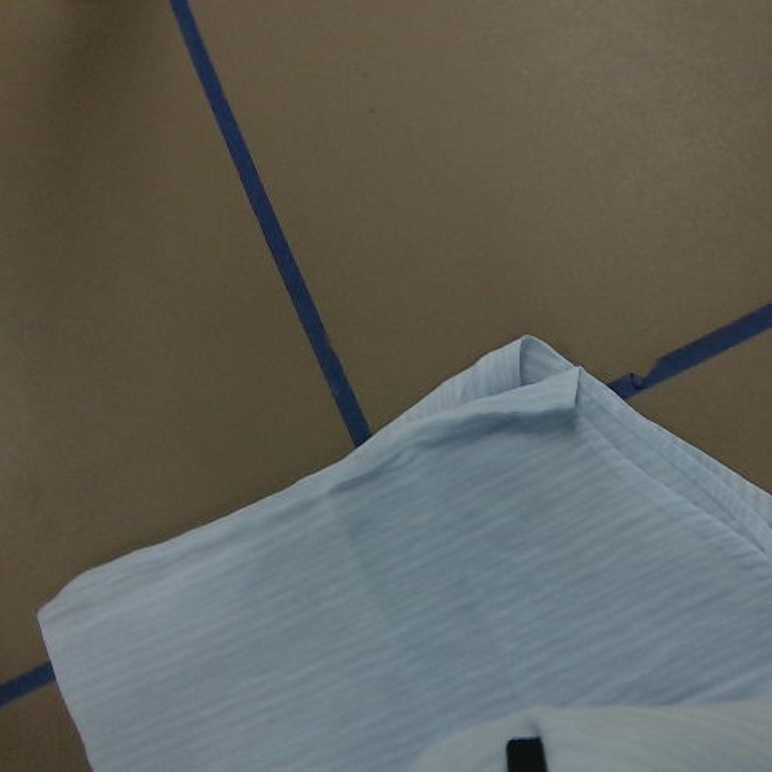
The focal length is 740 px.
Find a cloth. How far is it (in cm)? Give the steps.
Pixel: (525, 547)
Endpoints: (425, 399), (481, 721)
Size in pixels = sqrt((481 - 425)^2 + (721 - 399)^2) = 327 px
Actual size: about 13.6 cm
Depth = focal length * actual size / size in pixels = 740 * 13.6 / 327 = 30.8 cm
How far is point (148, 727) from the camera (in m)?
0.334
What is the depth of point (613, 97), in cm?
34.2
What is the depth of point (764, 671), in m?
0.283
